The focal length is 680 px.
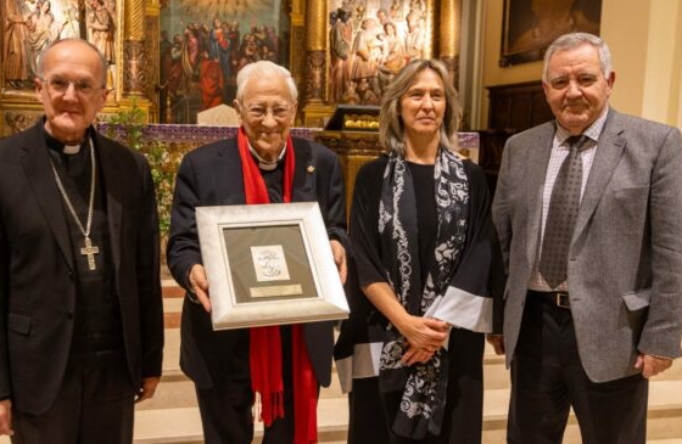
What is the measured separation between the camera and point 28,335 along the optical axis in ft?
6.12

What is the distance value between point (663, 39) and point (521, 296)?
5.61 m

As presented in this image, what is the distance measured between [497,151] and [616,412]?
8.23 m

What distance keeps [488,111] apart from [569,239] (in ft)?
30.5

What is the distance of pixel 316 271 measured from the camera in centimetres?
202

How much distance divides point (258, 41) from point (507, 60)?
3.86 meters

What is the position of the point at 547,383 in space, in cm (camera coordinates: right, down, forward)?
(70, 55, 232)

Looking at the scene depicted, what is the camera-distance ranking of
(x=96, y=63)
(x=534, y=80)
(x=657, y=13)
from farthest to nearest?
(x=534, y=80) > (x=657, y=13) > (x=96, y=63)

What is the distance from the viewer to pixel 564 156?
2.30 m

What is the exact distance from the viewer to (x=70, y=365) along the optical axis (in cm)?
194

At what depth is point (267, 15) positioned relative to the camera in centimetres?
1053

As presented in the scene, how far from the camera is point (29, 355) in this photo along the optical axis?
6.11ft

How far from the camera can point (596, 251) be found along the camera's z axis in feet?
7.11

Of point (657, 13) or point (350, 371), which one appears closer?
point (350, 371)

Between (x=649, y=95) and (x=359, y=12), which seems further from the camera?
(x=359, y=12)

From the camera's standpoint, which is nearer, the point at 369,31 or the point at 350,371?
the point at 350,371

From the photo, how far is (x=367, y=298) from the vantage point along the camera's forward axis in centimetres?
233

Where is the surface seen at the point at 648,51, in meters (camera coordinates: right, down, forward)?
(3.02, -1.68, 6.74)

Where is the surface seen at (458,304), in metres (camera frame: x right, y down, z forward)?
(0.38, 0.27, 2.21)

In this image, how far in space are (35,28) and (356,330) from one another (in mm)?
8932

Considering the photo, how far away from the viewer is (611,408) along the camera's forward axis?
7.36 feet

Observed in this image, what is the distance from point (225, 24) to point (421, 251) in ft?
29.2

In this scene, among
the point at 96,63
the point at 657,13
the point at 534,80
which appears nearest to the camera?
the point at 96,63
